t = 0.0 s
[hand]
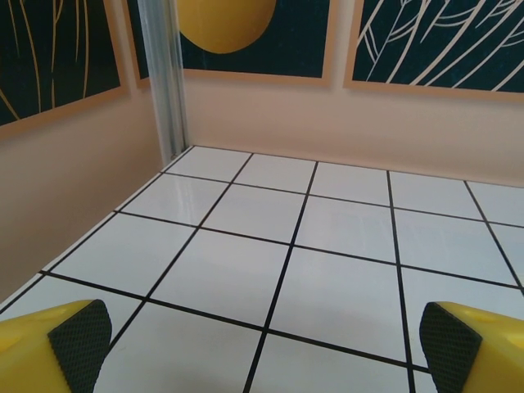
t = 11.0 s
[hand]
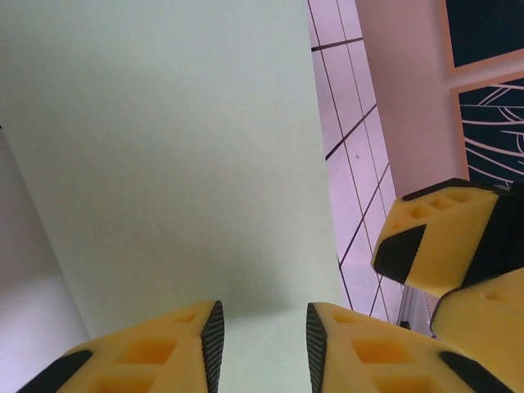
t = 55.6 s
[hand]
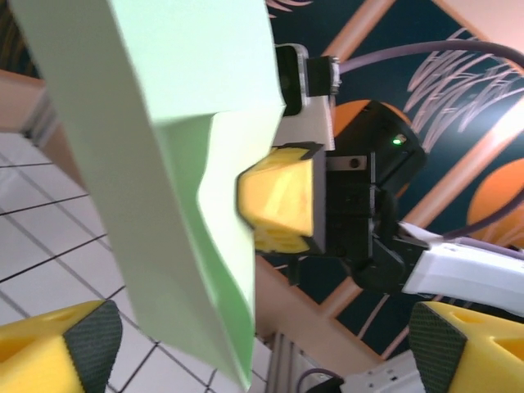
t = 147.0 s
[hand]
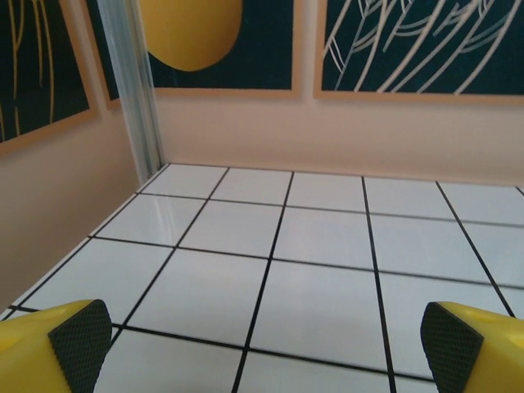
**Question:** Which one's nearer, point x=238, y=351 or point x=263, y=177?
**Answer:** Point x=238, y=351.

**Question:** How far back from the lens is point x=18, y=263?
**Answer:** The camera is 31 centimeters from point x=18, y=263.

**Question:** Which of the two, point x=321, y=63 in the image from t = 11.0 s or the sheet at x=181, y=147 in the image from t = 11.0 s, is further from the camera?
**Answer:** That would be point x=321, y=63 in the image from t = 11.0 s.

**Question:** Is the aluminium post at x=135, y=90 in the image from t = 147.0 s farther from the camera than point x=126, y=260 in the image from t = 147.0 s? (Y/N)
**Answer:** Y

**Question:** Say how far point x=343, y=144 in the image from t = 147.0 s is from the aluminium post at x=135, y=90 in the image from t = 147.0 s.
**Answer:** Roughly 32 centimeters in a straight line.

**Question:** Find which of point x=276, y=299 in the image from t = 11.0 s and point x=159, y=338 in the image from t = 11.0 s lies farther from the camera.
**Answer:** Point x=276, y=299 in the image from t = 11.0 s is deeper.

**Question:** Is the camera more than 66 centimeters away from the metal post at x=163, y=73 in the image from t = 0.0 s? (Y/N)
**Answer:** N

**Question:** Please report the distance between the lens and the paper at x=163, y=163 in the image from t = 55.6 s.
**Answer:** About 10 centimeters from the camera.

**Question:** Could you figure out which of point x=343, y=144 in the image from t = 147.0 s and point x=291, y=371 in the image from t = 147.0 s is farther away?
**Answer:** Point x=343, y=144 in the image from t = 147.0 s is the more distant one.

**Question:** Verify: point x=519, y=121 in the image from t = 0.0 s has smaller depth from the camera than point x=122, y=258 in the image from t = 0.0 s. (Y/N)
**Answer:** N

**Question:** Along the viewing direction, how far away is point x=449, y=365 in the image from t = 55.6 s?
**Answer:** Close to 8 centimeters.

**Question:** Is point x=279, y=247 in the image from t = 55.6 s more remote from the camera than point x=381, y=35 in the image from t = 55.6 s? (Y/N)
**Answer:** N

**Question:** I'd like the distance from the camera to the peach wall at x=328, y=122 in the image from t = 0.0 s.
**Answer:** Maybe 48 centimeters.

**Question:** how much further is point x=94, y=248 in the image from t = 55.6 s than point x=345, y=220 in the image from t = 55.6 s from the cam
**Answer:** Point x=94, y=248 in the image from t = 55.6 s is 36 centimeters farther back.

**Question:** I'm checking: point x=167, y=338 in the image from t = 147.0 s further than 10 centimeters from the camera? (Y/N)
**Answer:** Y

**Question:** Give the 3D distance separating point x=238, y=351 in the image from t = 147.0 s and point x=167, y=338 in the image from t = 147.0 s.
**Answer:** Roughly 6 centimeters.

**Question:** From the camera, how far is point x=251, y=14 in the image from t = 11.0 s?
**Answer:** 9 centimeters or so.

